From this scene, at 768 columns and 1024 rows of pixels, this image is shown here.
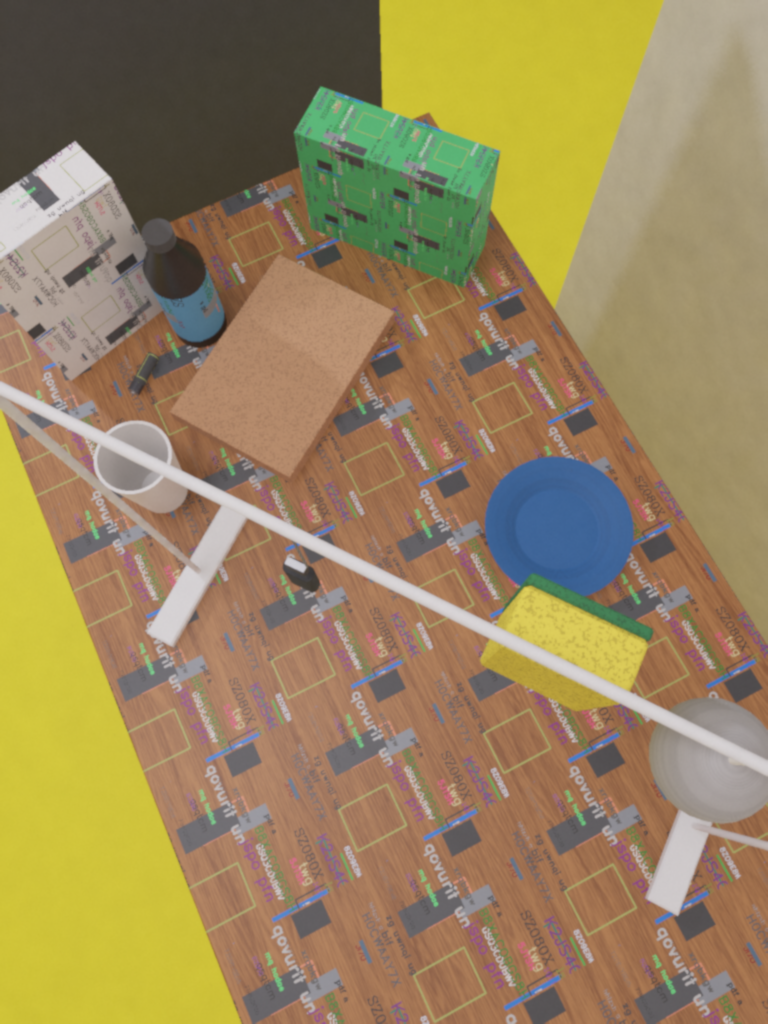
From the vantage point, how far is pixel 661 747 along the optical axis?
369 millimetres

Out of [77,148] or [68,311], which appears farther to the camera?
[68,311]

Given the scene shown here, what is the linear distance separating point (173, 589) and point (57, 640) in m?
1.07

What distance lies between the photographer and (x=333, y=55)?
1068mm

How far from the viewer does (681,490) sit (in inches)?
63.54

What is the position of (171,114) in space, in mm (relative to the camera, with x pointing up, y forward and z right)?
(515, 1032, -275)

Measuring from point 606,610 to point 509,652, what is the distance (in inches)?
1.87

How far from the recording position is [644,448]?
168.3 cm

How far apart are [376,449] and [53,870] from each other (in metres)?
1.28

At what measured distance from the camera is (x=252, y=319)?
2.968 ft

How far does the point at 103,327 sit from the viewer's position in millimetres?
883

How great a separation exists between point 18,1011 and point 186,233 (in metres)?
1.51

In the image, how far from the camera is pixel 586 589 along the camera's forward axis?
0.82m

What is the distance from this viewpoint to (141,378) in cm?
89.8

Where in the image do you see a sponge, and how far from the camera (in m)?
(570, 640), 0.354 m

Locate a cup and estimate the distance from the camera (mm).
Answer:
[137, 475], 858 mm

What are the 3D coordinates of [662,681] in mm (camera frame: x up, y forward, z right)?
(-172, 807, 282)

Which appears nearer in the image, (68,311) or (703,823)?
(703,823)
